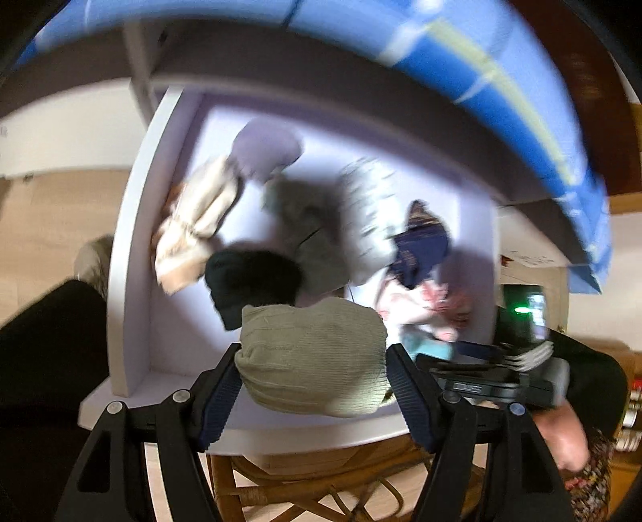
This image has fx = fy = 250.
### How far is the spot at x=291, y=237 from me, looking through this camera in millimeters?
284 mm

### Depth to the spot at x=379, y=388, please. Use millimeters.
108 mm

### Which is the more distant of the spot at x=316, y=382 and the spot at x=191, y=405?
The spot at x=316, y=382

### quick q: the spot at x=280, y=371 farther from cam than the spot at x=195, y=412?
Yes

### How far apart, point to point, are the spot at x=291, y=237 and the spot at x=195, y=412 in millimeters?
234 mm

### Along the viewing direction, how far away is the spot at x=200, y=425 in millimeters?
64 mm

